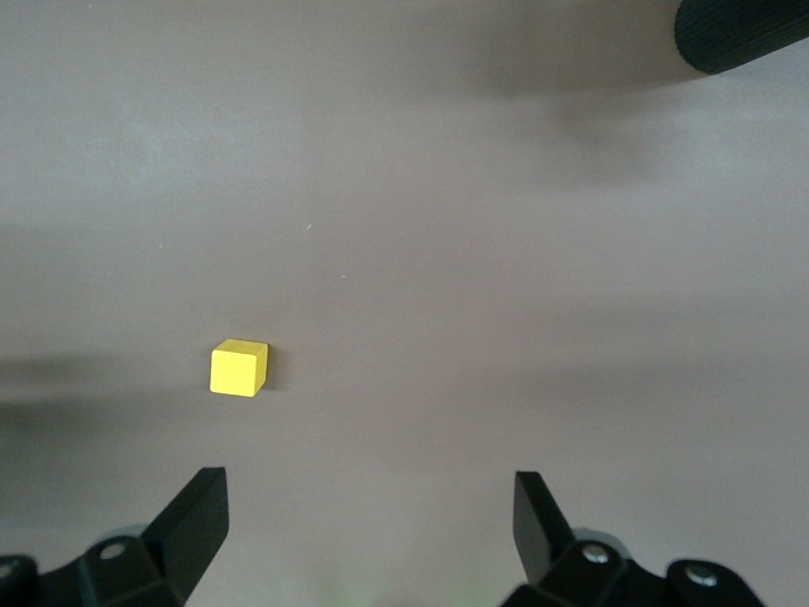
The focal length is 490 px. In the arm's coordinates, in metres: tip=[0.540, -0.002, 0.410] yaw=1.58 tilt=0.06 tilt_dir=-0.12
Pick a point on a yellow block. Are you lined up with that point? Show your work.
Yellow block: at (237, 361)
Going straight down, the gripper lands at: (397, 296)
Error right in the picture ≈ -0.176 m
Error up in the picture ≈ -0.062 m
Picture right, in the arm's axes = (cos(yaw), sin(yaw)) = (cos(1.58), sin(1.58)) = (-0.009, 1.000)
Picture up, in the arm's axes = (-sin(yaw), cos(yaw)) = (-1.000, -0.009)
Move = error right · picture right + error up · picture up = -0.176 · (-0.009, 1.000) + (-0.062) · (-1.000, -0.009) = (0.064, -0.175) m
Target = tip + move = (0.540, -0.002) + (0.064, -0.175) = (0.604, -0.177) m
Distance to move = √(0.064² + (-0.175)²) = 0.186 m
Lined up (within 0.02 m)? 0.186 ≥ 0.02, so no
